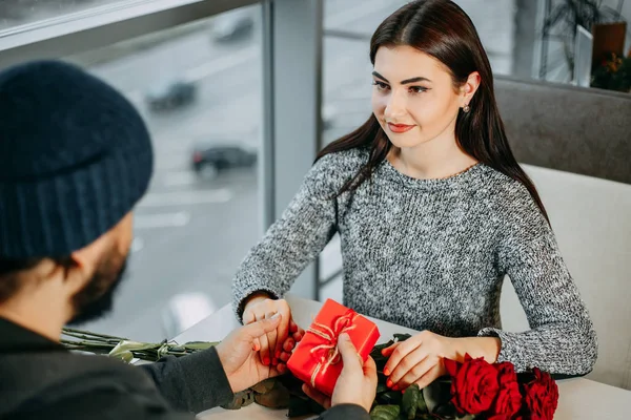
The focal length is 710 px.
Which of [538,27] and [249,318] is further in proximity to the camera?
[538,27]

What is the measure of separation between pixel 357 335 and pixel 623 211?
0.82 m

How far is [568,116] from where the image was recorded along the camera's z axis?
6.33 feet

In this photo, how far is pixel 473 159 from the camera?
1.55m

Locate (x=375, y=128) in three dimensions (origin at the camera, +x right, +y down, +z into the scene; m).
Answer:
(0.14, -0.19, 1.63)

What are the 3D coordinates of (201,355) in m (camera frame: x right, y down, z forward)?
(-0.19, 0.25, 1.21)

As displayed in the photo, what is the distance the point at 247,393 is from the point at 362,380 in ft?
0.87

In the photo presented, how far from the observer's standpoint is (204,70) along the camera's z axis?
158 inches

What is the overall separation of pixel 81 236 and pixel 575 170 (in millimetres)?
1561

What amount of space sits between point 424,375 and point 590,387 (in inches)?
13.3

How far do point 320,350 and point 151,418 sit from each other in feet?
1.64

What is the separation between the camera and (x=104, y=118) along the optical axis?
740mm

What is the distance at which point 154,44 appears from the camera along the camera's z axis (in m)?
2.50

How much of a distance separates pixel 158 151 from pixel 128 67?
884mm

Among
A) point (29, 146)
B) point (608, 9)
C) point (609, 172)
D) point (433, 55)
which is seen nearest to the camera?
point (29, 146)

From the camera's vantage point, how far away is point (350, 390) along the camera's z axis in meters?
1.06

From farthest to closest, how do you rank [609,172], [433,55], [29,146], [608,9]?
[608,9]
[609,172]
[433,55]
[29,146]

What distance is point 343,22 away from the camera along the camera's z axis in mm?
2633

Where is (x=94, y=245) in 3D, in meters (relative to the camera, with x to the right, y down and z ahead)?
(-0.24, 0.04, 0.77)

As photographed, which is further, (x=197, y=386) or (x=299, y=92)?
(x=299, y=92)

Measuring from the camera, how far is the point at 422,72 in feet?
4.60

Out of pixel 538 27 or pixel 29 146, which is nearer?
pixel 29 146

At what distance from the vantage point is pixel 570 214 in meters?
1.73
